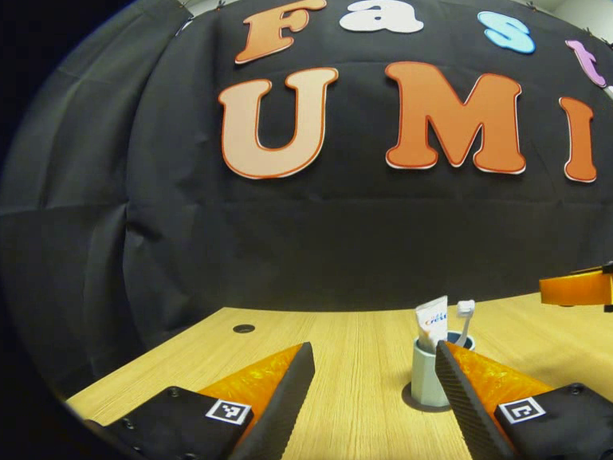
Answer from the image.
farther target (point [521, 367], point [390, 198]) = point [390, 198]
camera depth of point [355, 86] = 521 mm
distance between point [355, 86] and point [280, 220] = 421 mm
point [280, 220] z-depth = 627 mm
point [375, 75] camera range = 502 mm
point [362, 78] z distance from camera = 513 mm
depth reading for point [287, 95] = 568 mm
